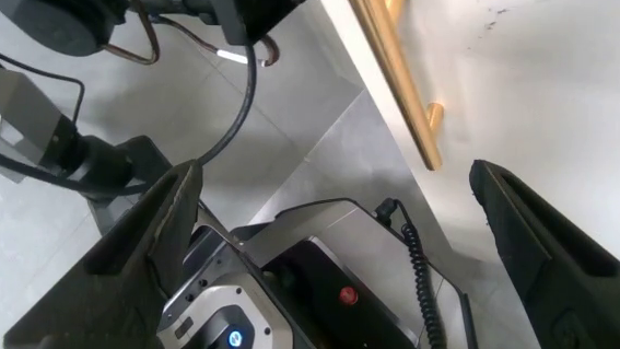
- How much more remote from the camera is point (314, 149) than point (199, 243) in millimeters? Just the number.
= 727
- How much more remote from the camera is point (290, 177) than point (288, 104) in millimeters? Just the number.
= 224
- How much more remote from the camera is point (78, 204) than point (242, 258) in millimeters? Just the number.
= 244
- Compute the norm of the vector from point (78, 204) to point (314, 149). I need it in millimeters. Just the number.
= 748
